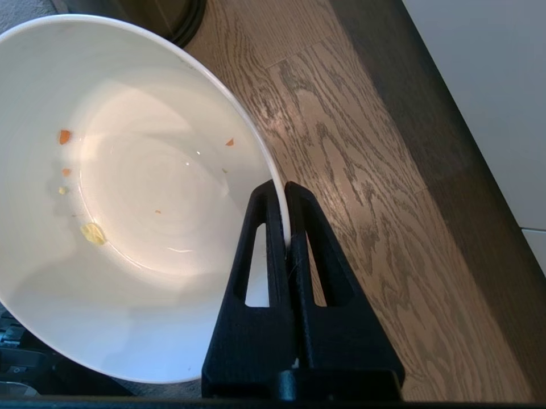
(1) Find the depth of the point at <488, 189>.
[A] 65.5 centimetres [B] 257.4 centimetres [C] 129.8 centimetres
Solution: A
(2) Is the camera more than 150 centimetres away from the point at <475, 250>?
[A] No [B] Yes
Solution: A
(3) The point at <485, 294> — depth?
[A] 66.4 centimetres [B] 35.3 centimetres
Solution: A
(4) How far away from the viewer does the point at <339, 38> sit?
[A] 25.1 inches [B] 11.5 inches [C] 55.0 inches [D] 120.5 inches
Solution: A
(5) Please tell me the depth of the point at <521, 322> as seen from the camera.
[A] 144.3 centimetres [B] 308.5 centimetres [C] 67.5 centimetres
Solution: C
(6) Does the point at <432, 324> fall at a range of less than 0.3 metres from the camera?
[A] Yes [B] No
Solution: B
